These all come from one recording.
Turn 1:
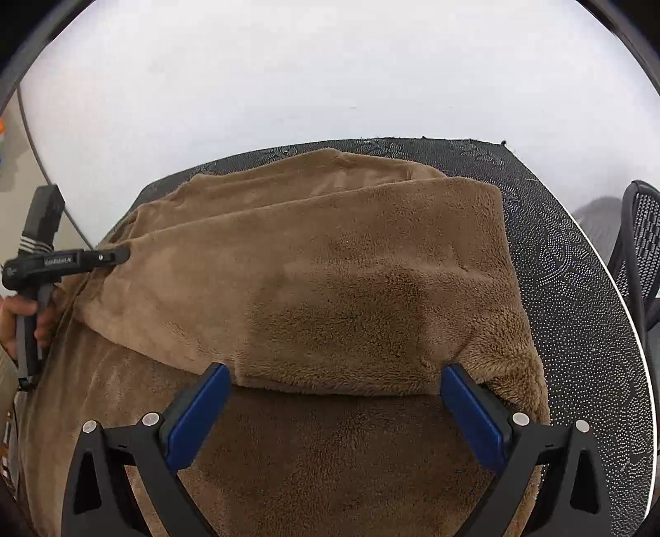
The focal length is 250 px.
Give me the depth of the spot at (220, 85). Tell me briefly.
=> About 342mm.
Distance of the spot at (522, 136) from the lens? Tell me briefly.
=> The depth is 302mm.
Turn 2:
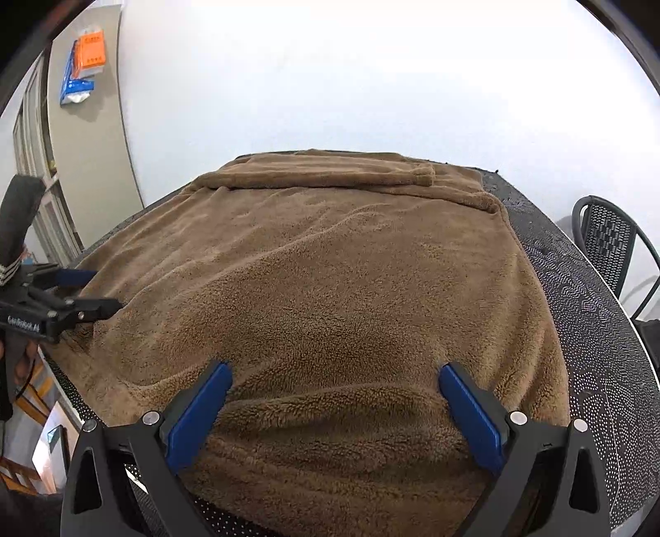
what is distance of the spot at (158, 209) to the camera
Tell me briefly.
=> The depth is 296mm.
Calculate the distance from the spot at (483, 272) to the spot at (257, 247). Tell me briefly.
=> That's roughly 181mm.
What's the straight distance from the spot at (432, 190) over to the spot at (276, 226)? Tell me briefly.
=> About 202mm, straight-line.
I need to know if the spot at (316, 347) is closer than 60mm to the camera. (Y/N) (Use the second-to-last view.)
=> N.
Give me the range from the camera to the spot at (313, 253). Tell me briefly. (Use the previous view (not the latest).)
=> 150mm, roughly.
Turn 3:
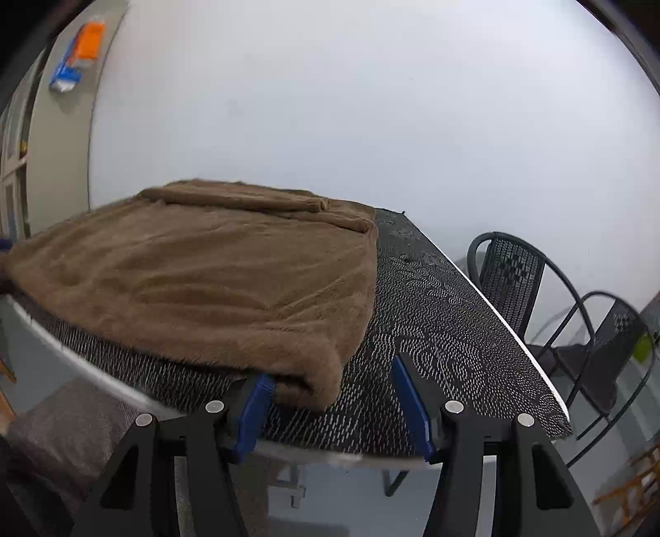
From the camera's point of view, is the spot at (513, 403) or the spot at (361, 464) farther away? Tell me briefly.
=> I'd go with the spot at (513, 403).
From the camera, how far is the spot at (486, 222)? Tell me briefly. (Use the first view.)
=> It's 131mm away.
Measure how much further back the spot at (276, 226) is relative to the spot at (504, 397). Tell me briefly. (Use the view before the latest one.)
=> The spot at (276, 226) is farther by 140mm.
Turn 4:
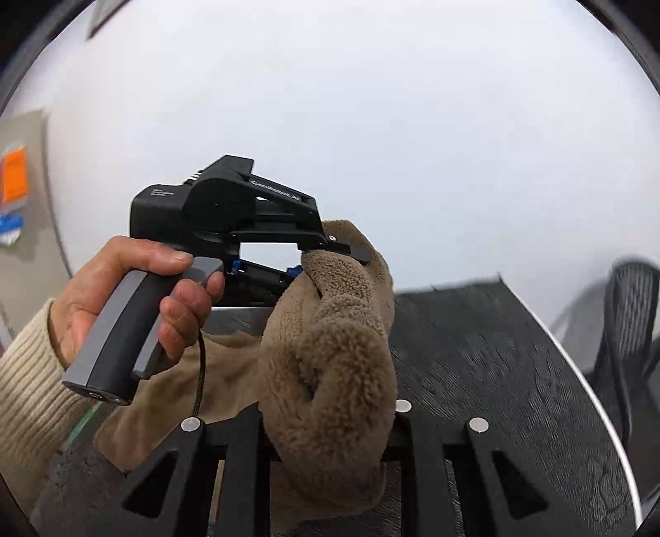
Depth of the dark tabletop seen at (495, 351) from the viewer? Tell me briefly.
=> Around 283mm.
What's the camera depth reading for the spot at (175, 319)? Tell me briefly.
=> Somewhere near 127mm.
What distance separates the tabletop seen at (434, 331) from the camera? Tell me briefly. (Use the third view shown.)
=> The depth is 191mm.
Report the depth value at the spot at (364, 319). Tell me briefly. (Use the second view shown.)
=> I'd say 134mm.
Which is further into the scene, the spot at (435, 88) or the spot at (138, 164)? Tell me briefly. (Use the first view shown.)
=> The spot at (138, 164).
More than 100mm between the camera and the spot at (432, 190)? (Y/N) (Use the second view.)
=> Y.
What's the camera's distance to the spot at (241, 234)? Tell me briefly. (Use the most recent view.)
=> 152mm, roughly.
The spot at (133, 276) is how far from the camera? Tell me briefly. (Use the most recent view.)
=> Depth: 133mm.
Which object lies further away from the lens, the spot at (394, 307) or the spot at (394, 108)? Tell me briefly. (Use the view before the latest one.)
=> I'd go with the spot at (394, 108).
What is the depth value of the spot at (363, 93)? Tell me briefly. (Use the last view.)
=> That's 379mm.
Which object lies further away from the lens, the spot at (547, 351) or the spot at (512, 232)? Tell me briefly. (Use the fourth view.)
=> I'd go with the spot at (512, 232).
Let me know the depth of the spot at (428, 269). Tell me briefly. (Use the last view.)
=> Roughly 528mm from the viewpoint.
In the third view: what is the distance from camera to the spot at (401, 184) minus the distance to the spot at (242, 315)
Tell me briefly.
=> Roughly 588mm farther from the camera.
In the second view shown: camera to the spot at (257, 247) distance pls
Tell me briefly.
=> Roughly 200mm from the viewpoint.
